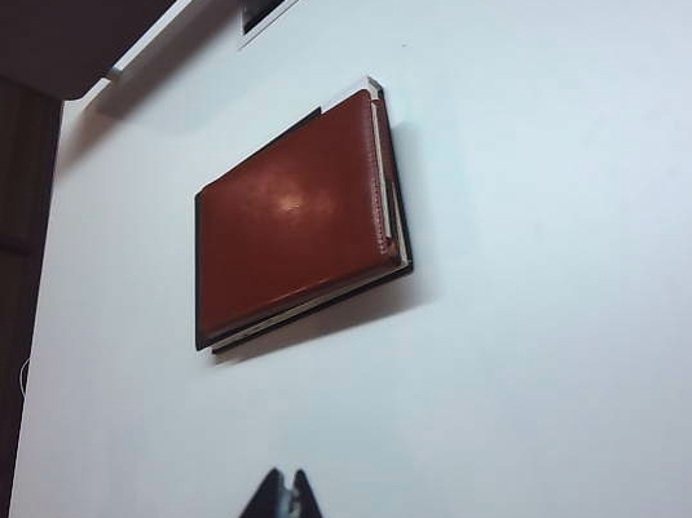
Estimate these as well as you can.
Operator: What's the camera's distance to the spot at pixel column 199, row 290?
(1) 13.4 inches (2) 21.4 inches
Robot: 2
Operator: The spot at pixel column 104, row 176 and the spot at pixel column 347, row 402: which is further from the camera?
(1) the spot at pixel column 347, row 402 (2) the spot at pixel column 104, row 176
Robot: 2
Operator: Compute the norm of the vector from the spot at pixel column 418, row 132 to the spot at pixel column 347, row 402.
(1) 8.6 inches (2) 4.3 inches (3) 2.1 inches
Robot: 1
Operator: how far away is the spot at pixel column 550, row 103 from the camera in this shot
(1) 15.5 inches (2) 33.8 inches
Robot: 1
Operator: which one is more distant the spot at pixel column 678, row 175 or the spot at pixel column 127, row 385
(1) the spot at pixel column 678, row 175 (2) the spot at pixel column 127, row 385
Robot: 2
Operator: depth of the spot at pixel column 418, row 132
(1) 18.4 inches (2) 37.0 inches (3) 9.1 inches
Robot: 1
